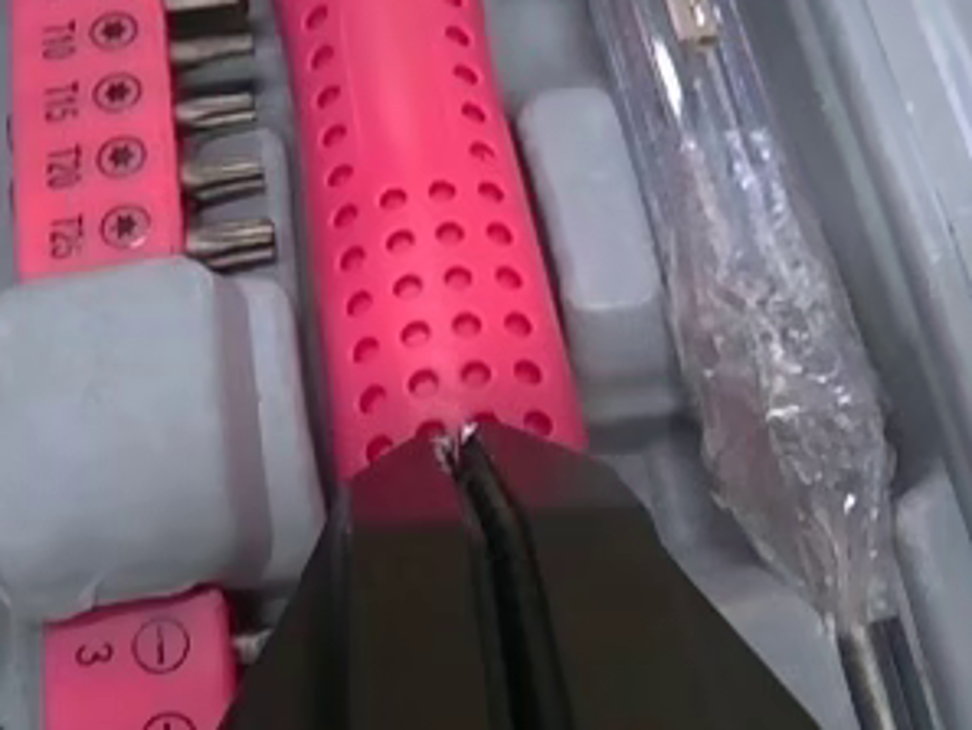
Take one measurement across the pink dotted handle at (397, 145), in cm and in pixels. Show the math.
True size ≈ 1.9 cm
Opposite edges: (302, 159), (509, 129)
Size in the image = √((509 − 302)² + (159 − 129)²) = 209 px
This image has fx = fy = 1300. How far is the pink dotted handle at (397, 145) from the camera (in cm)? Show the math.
Distance from the camera = focal length × true size / size in the image = 1300 × 1.9 / 209 = 11.8 cm
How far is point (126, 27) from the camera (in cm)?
12.8
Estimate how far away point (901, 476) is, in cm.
10.7
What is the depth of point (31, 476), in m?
0.109
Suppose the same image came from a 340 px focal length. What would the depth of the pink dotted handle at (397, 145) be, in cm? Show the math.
Distance from the camera = focal length × true size / size in the image = 340 × 1.9 / 209 = 3.1 cm
